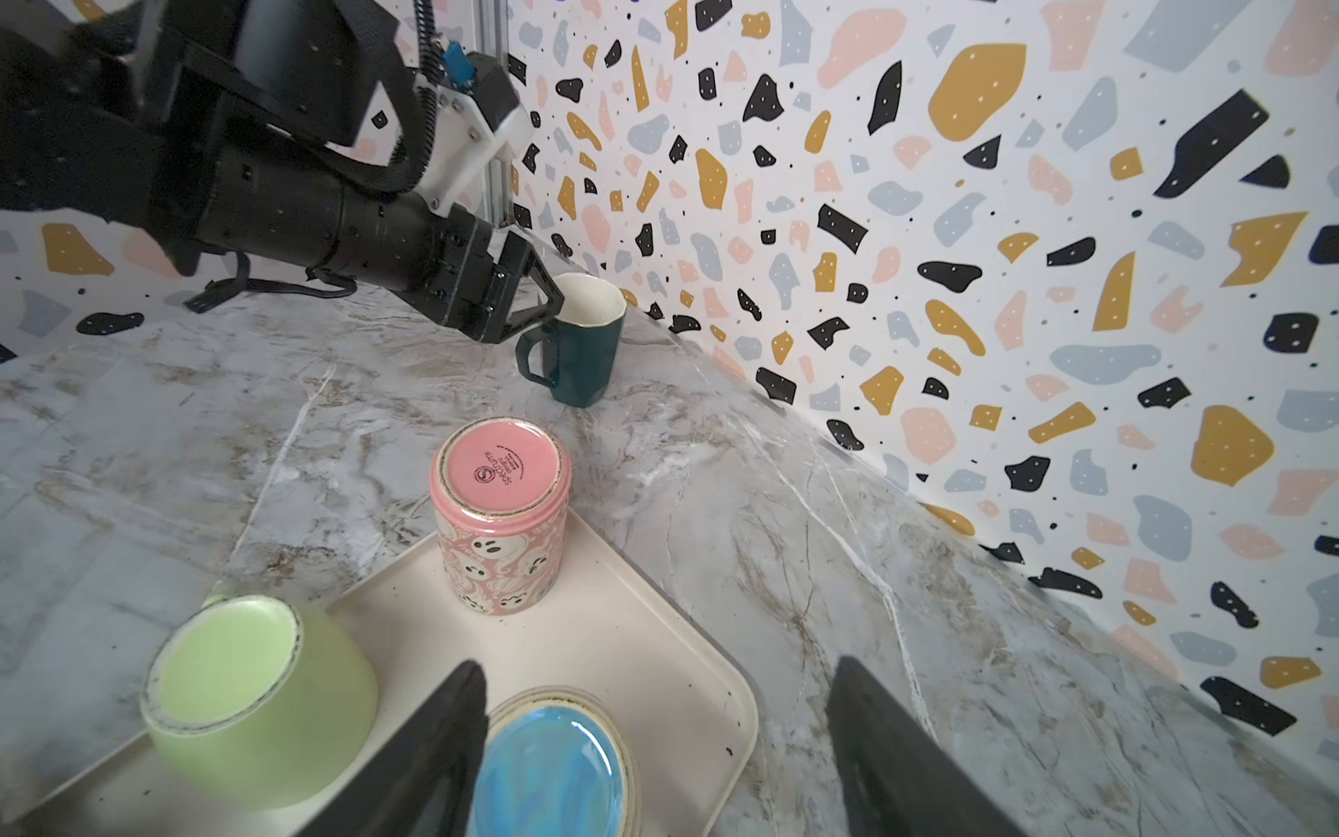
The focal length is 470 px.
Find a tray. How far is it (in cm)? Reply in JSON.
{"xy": [602, 637], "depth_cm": 35.2}
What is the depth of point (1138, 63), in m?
0.315
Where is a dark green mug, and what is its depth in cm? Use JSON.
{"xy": [579, 338], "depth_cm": 43.2}
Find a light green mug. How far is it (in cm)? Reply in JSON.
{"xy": [258, 699], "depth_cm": 20.7}
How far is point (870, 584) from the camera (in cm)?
43.3
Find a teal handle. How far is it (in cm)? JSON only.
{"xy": [523, 350], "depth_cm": 41.8}
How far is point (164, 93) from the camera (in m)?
0.175
